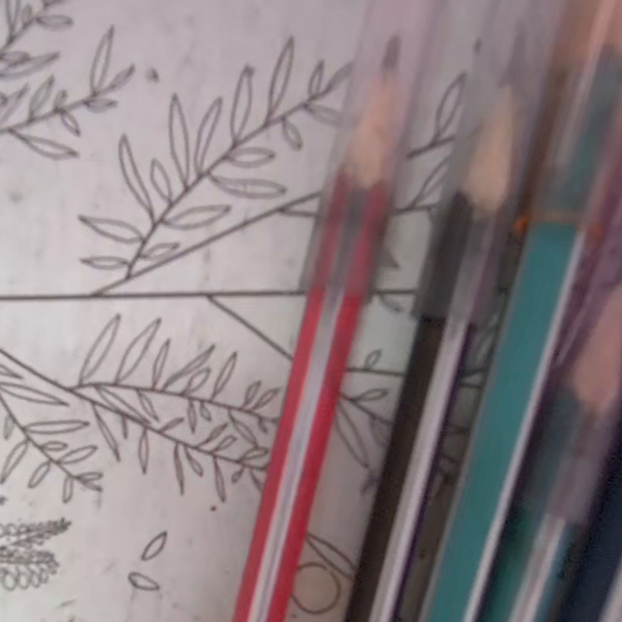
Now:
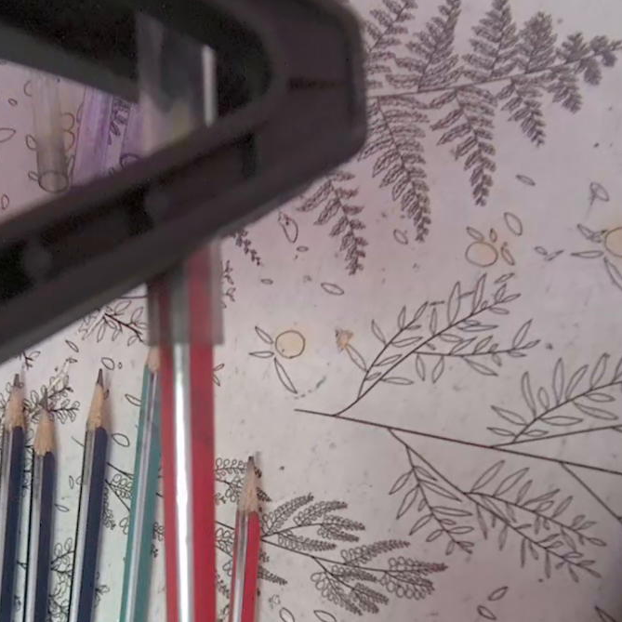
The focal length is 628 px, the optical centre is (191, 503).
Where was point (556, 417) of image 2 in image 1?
[187, 213]
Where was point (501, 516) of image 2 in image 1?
[134, 415]
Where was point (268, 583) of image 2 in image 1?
out of view
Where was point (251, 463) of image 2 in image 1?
out of view
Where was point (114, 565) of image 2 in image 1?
out of view
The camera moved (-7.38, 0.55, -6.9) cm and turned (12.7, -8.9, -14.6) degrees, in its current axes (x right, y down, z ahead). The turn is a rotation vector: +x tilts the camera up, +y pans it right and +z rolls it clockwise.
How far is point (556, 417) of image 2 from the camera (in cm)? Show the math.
In image 1: (187, 213)
Lens distortion: small, but non-square pixels can throw off triangulation
Depth by eye ≈ 16.3 cm
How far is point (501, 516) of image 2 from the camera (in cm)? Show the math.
In image 1: (134, 415)
Lens distortion: small
Without the rotation = (134, 415) rotated by (-12.7, 8.9, 14.6) degrees = (237, 555)
Shift in x = 237 − 501 = -264 px
Pixels from centre = 237 − 191 = 46 px
Depth = (focal length × move right − pixels from centre × move ahead) / shift = (628 × (-7.38) − 46 × (-6.9)) / (-264) = (-4634.64 − (-317.4)) / (-264) = -4317.24 / (-264) = 16.4 cm
